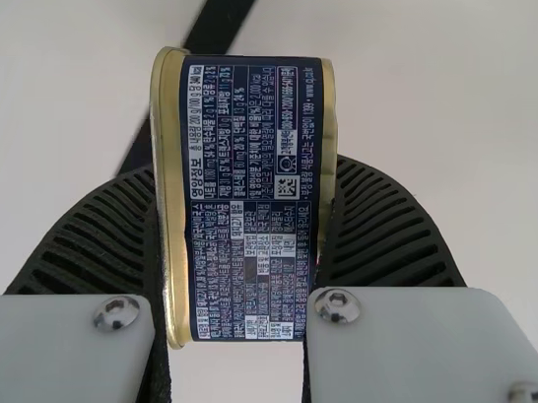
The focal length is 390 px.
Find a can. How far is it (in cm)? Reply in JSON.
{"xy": [245, 129], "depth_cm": 9.6}
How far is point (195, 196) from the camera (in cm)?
9.9
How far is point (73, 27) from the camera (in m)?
0.205
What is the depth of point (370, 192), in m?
0.103
